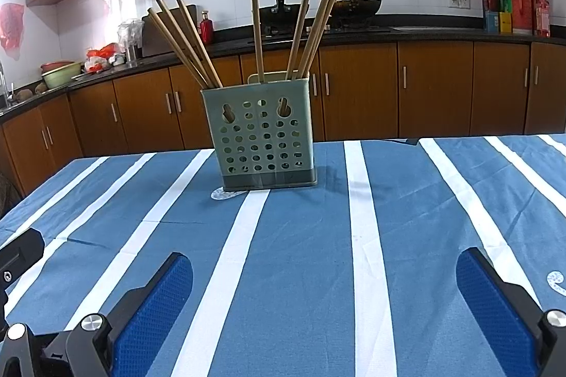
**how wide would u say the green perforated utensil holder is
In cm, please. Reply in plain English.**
The green perforated utensil holder is roughly 12.4 cm across.

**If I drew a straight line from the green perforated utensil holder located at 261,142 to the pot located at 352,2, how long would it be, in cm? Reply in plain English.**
The green perforated utensil holder located at 261,142 and the pot located at 352,2 are 134.9 cm apart.

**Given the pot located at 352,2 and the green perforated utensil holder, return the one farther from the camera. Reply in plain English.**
Comparing the pot located at 352,2 with the green perforated utensil holder, the object at greater depth is the pot.

